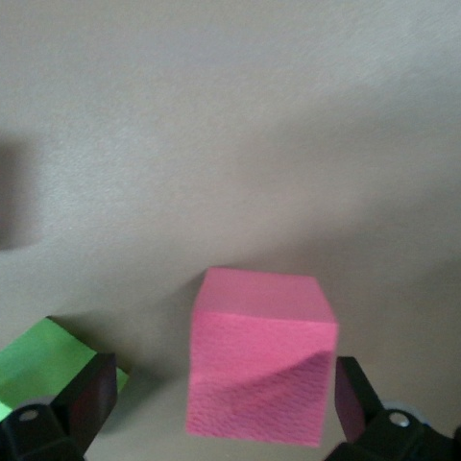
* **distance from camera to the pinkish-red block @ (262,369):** 15.4 centimetres.
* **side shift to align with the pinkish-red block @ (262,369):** Right: 1.6 centimetres.
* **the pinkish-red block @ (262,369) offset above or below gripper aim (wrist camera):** Up: 0.8 centimetres.
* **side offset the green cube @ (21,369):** Left: 10.0 centimetres.
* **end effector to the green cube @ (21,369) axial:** 1.4 centimetres.
